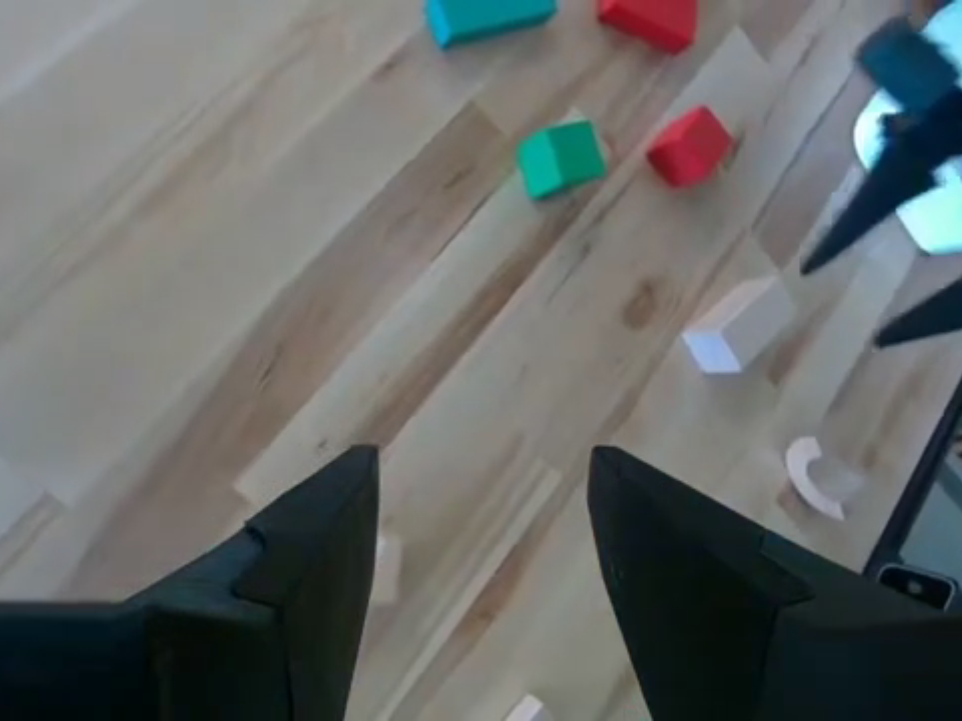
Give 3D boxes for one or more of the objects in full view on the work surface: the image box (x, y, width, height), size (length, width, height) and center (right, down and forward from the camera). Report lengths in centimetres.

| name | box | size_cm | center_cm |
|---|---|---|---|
| teal block | [519, 120, 88, 80] | [3.6, 3.1, 3.0] | [4.1, -10.7, 35.6] |
| red block | [647, 106, 87, 82] | [3.5, 3.4, 3.0] | [12.1, -12.6, 39.5] |
| white block | [683, 276, 113, 99] | [6.3, 3.3, 2.8] | [15.6, -2.2, 40.7] |

